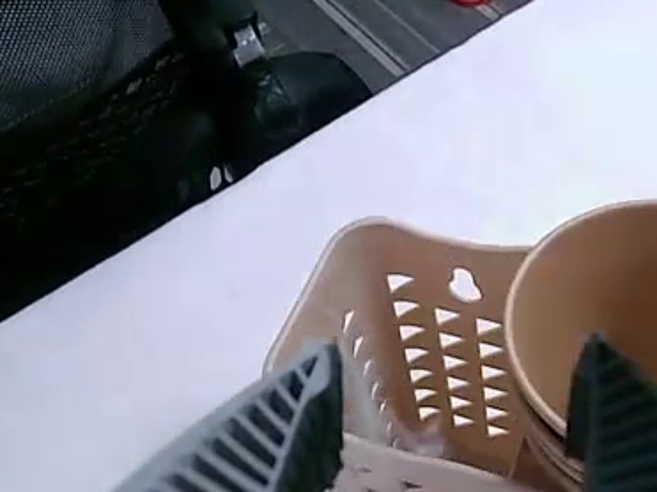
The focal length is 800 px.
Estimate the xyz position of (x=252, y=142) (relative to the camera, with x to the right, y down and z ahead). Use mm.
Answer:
(-80, -109, 844)

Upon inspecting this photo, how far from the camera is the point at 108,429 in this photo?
427mm

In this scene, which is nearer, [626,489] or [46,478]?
[626,489]

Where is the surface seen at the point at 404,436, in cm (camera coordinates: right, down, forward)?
(3.2, 8.0, 34.0)

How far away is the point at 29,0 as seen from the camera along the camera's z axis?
0.603 meters

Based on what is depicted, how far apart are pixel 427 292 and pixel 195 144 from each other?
1.861 feet

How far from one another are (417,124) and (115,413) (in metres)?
0.239

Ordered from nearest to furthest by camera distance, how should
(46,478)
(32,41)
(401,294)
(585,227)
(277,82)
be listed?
(585,227) → (401,294) → (46,478) → (32,41) → (277,82)

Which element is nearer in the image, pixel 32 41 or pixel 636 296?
pixel 636 296

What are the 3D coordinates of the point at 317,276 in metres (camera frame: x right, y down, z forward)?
(-0.003, 0.010, 0.262)

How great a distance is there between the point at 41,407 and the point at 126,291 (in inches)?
3.02

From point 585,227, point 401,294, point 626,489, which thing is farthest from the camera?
point 401,294

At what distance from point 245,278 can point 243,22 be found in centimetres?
39.3

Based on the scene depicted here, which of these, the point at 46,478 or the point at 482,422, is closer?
the point at 482,422

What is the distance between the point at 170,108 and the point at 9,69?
162 millimetres

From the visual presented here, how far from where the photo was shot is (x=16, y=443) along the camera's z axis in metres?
0.436

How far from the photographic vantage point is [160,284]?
1.548 ft

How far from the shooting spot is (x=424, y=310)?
284 mm

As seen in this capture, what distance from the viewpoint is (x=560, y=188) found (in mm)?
437

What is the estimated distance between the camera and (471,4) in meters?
1.656

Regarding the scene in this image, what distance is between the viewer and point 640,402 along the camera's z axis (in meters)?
0.109

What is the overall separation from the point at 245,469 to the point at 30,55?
1.998 feet

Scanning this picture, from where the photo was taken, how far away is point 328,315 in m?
0.272
